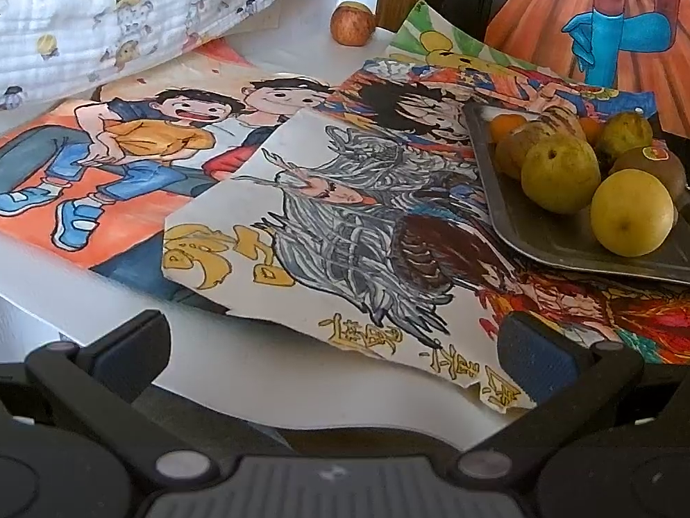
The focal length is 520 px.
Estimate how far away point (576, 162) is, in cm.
30.0
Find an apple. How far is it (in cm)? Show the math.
Pixel: (352, 23)
Endpoints: (330, 22), (375, 25)
Span in the image = sqrt((375 - 330)**2 + (25 - 22)**2) = 45 px
Real span ~ 6.7 cm
Distance from the camera = focal length * real span / span in the image = 520 * 6.7 / 45 = 77.4 cm
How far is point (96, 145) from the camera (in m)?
0.308
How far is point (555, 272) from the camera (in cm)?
26.6
